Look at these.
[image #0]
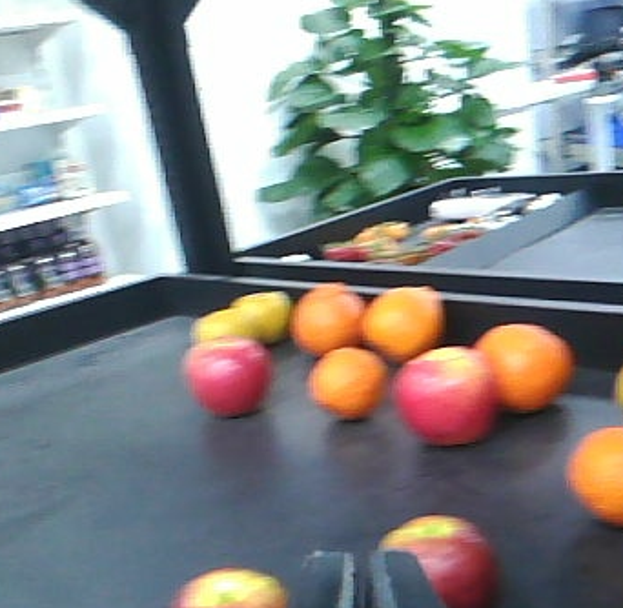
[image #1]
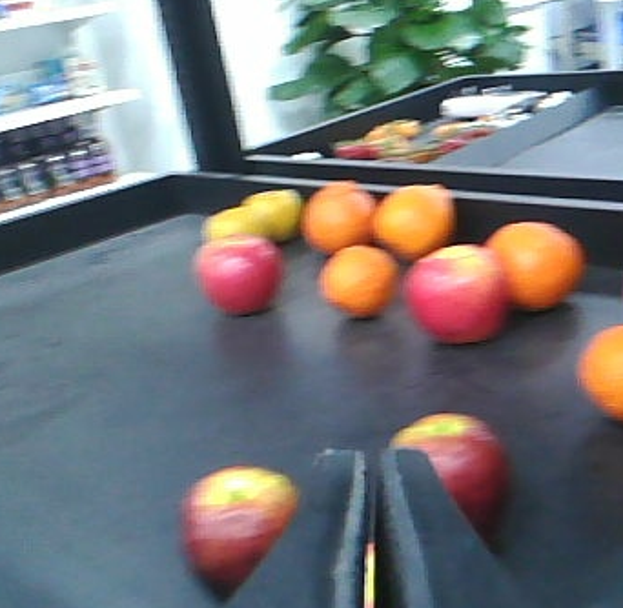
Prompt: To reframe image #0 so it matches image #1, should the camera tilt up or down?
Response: down

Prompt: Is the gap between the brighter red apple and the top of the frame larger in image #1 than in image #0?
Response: no

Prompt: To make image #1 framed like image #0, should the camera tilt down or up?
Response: up

